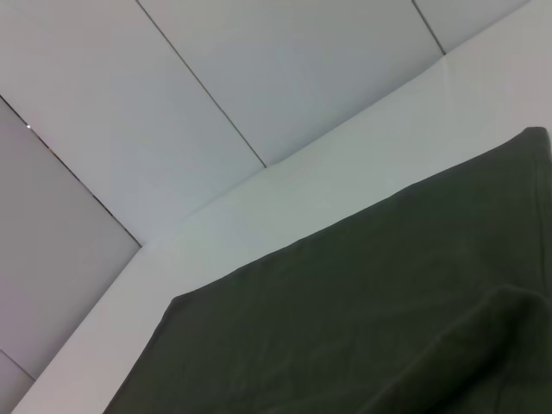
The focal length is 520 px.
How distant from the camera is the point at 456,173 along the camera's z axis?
20.01 inches

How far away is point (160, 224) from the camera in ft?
3.96

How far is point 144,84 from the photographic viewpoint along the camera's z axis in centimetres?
102.9

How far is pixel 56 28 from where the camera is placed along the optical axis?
100.2 centimetres

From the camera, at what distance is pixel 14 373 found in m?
0.92

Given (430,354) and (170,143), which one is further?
(170,143)

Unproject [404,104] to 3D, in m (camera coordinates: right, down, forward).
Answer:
(0.191, -0.161, 0.811)

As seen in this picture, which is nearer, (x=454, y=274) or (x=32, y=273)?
(x=454, y=274)

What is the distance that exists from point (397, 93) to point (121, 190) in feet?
2.11

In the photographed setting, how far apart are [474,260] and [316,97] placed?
0.65m

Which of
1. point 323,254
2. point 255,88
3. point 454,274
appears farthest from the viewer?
point 255,88

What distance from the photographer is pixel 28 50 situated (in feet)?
3.40

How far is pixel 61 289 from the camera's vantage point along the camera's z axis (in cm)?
105.4

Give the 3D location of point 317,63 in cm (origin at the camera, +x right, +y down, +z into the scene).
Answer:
(6.7, -26.1, 94.0)

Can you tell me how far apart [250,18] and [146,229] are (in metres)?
0.55

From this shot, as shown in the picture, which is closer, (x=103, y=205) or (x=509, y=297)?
(x=509, y=297)

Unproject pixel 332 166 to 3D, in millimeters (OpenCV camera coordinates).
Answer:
(78, -63, 790)

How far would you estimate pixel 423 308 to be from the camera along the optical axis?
373 millimetres

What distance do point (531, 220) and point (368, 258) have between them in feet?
0.49

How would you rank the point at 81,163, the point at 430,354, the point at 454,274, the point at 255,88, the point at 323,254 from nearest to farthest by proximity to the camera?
the point at 430,354 < the point at 454,274 < the point at 323,254 < the point at 255,88 < the point at 81,163

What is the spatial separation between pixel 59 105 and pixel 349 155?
65.4 centimetres

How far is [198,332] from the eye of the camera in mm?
608

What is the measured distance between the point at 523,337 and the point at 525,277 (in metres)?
0.06
